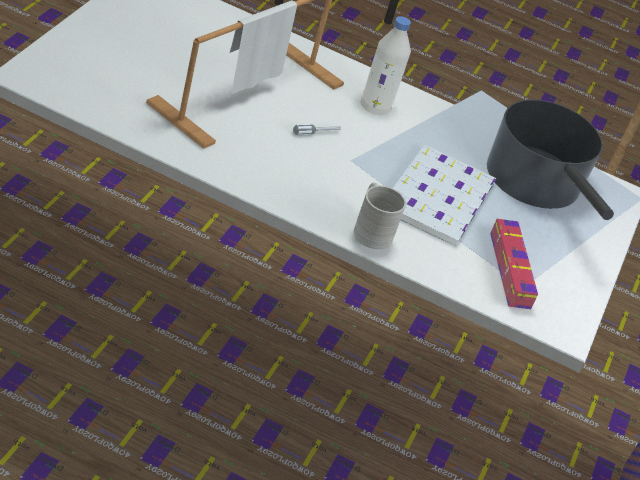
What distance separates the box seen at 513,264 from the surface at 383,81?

Approx. 0.49 metres

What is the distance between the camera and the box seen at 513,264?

Approx. 2.22 metres

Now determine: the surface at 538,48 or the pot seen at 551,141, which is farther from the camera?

The surface at 538,48

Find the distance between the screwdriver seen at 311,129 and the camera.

Approx. 2.42 metres

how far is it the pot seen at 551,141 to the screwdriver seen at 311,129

Approx. 0.50 metres

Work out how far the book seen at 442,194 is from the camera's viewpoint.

Approx. 2.36 metres

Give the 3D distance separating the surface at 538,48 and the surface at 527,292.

Approx. 2.37 metres

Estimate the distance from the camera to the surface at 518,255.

Approx. 2.24 metres

